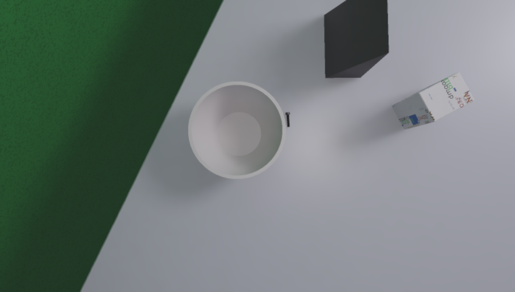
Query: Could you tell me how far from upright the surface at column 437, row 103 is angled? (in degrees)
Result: 90
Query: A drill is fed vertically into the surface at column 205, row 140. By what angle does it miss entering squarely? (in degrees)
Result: 62
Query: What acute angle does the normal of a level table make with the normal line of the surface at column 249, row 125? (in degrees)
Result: 0
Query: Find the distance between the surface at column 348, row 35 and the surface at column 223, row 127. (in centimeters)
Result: 20
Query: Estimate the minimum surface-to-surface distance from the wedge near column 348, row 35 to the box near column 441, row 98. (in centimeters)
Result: 6
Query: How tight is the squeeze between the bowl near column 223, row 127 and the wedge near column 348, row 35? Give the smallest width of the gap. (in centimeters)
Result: 9
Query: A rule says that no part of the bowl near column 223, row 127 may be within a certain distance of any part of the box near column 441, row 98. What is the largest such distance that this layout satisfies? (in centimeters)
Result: 15
